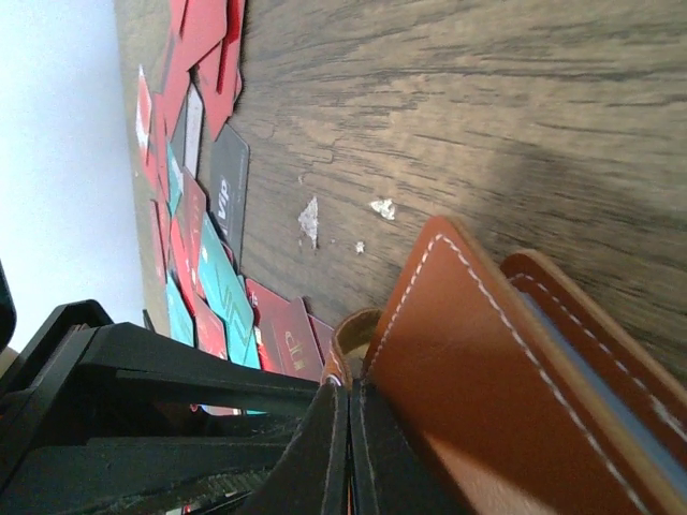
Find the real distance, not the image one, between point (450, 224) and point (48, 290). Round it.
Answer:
about 70 cm
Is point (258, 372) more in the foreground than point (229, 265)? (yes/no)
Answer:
yes
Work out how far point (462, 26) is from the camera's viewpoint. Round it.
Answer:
about 8 cm
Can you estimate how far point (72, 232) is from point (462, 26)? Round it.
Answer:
about 66 cm
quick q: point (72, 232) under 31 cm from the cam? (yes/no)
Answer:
no
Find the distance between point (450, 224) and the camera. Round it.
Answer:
about 7 cm
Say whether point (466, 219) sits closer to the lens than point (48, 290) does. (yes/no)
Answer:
yes
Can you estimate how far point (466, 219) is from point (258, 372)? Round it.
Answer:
about 8 cm
